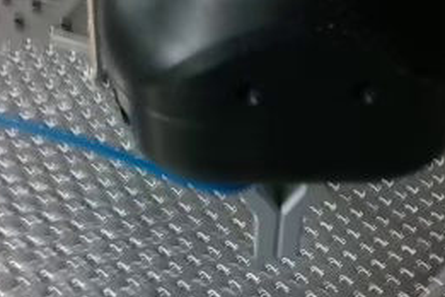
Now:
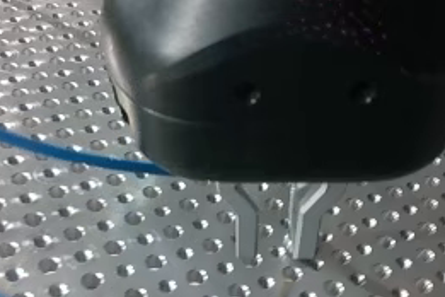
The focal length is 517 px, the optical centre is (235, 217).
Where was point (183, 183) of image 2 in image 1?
[318, 267]
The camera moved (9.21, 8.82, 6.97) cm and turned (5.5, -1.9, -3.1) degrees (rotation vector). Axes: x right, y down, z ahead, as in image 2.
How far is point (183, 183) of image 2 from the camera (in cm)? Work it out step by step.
Same point in image 1: (318, 267)
Lens distortion: small
Without the rotation = (318, 267) rotated by (-5.5, 1.9, 3.1) degrees = (333, 323)
Shift in x = 333 − 183 = 150 px
Pixels from centre = 333 − 235 = 98 px
Depth = (focal length × move right − pixels from centre × move ahead) / shift = (517 × 9.21 − 98 × 6.97) / 150 = (4761.57 − 683.06) / 150 = 4078.51 / 150 = 27.2 cm
